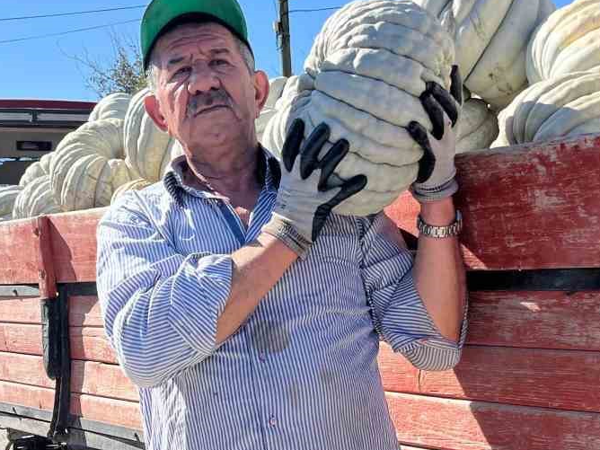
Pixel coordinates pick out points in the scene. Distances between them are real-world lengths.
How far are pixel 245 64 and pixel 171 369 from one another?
80 cm

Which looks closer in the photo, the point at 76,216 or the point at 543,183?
the point at 543,183

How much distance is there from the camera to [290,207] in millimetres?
2000

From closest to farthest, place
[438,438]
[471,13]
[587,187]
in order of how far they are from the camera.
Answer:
[587,187]
[438,438]
[471,13]

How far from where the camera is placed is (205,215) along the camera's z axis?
89.9 inches

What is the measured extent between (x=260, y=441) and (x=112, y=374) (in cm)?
135

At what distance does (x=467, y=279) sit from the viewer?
7.28 ft

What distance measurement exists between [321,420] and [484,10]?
1.68 metres

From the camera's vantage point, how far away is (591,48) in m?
2.99

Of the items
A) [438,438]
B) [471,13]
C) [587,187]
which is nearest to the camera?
[587,187]

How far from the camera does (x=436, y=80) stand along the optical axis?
204 centimetres

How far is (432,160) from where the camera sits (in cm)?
204

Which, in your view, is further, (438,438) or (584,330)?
(438,438)

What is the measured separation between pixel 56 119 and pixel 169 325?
6.63 m

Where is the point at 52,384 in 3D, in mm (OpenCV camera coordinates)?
(-947, 612, 3802)

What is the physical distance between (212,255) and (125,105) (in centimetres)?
372

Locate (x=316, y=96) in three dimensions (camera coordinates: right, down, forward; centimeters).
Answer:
(3, -26, 203)

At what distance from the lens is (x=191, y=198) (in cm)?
233

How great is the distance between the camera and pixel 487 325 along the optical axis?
85.0 inches

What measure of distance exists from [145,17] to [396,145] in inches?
32.4

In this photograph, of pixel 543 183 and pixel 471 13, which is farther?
pixel 471 13

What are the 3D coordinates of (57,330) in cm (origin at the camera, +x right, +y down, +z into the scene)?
(-90, 39, 369)

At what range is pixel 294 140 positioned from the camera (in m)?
2.02
